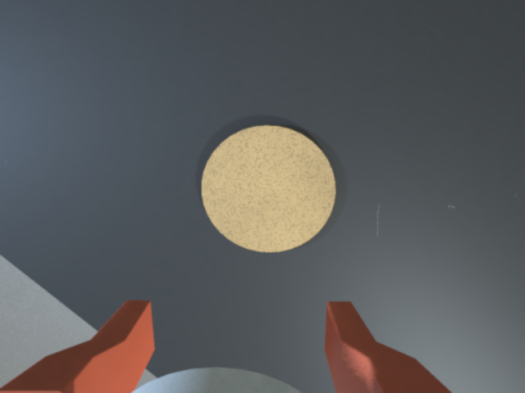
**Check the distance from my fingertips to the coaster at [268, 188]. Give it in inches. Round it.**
5 in away.

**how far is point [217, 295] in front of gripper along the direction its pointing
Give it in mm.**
133 mm in the pointing direction.

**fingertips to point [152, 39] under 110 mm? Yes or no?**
No

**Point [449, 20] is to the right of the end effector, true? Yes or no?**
Yes

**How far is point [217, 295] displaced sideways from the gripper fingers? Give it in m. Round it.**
Approximately 0.03 m to the left.

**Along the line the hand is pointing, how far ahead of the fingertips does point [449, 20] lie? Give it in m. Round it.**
Estimated 0.10 m.

